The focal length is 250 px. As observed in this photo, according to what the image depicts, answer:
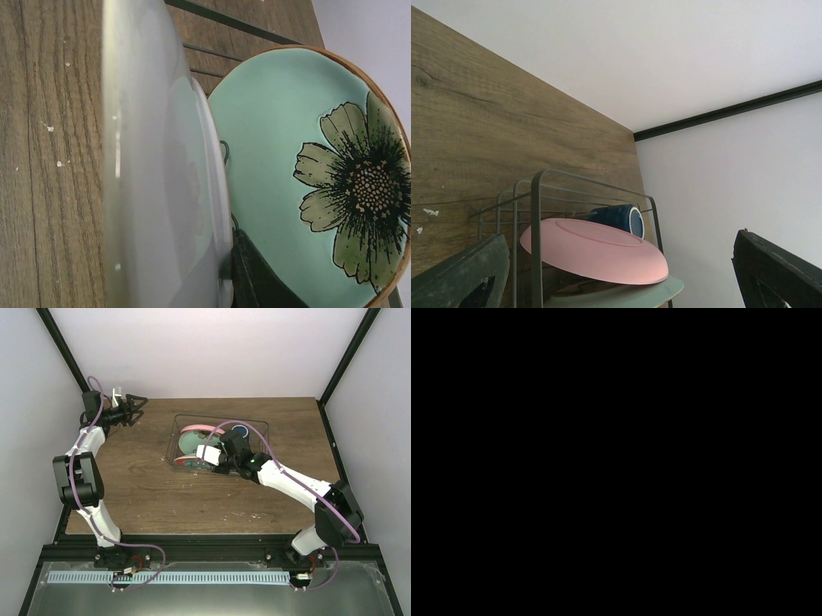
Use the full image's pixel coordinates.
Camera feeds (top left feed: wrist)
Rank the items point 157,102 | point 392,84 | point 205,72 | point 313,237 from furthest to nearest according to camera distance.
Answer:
1. point 392,84
2. point 205,72
3. point 313,237
4. point 157,102

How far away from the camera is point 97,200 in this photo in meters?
0.228

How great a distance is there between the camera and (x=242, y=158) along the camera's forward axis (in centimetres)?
20.9

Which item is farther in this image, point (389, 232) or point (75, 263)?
point (75, 263)

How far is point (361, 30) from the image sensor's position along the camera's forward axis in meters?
0.464

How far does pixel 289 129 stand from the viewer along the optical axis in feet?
0.584

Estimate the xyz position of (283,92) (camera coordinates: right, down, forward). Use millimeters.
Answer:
(56, -44, 179)

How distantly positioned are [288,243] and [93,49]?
259 mm

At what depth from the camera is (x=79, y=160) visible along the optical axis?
0.748 ft

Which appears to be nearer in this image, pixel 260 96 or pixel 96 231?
pixel 260 96

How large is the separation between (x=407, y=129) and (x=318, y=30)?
262 mm

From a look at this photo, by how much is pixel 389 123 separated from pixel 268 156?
84mm

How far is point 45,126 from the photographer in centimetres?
22.1

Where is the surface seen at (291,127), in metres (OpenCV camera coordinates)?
(0.062, -0.019, 0.177)

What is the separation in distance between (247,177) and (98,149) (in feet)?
0.468

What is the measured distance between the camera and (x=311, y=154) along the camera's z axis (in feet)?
0.548

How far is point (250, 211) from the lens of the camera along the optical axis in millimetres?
198
